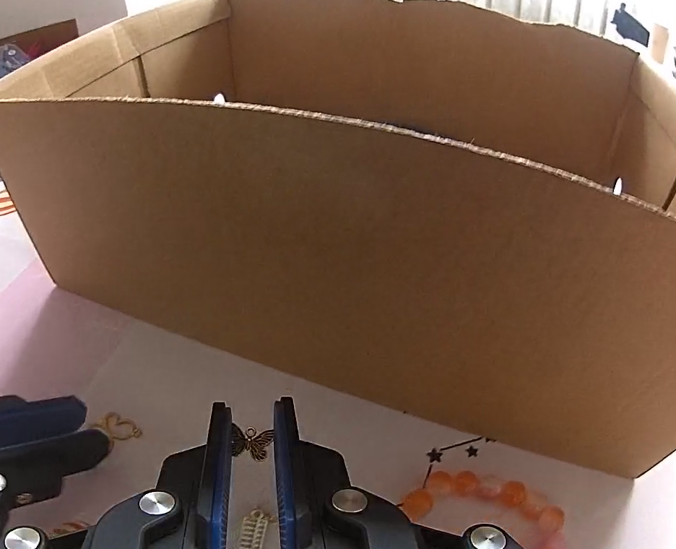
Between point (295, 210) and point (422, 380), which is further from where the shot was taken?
Point (422, 380) sits farther back.
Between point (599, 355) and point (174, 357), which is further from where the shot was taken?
Point (174, 357) sits farther back.
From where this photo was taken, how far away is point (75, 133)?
It's about 11.2 cm away.
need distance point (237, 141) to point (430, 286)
Estimated: 5.8 cm.
